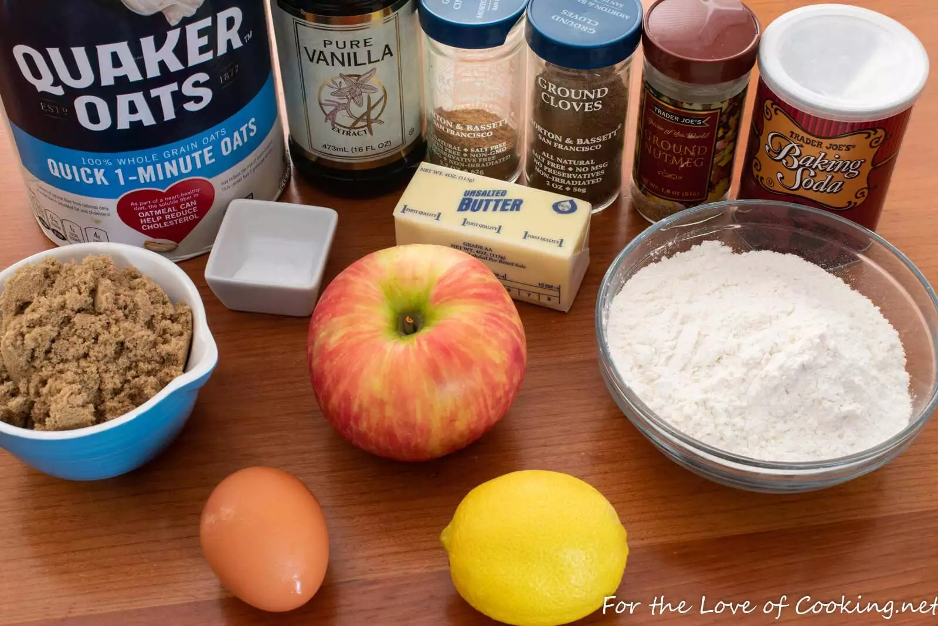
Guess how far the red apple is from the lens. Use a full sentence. The red apple appears at a camera distance of 593 mm.
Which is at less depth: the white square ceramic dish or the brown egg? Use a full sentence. Weighing the white square ceramic dish against the brown egg for camera distance, the nearer is the brown egg.
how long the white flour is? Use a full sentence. The longest measurement of the white flour is around 127 mm.
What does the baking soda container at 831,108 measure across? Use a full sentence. The baking soda container at 831,108 is approximately 64 mm in width.
